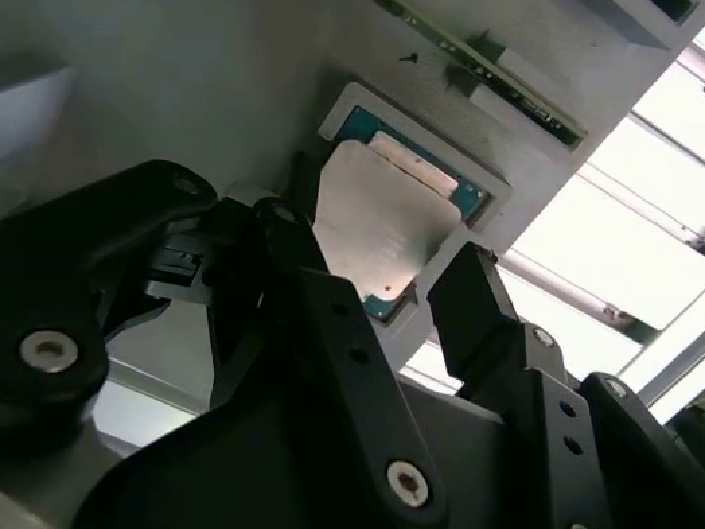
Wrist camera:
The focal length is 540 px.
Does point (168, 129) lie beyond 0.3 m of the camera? No.
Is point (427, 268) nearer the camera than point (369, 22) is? No.
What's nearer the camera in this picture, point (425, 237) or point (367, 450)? Point (367, 450).
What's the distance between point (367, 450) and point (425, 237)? 0.099 m.
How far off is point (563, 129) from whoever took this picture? 0.136 m.
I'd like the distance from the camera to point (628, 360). 0.209 m.
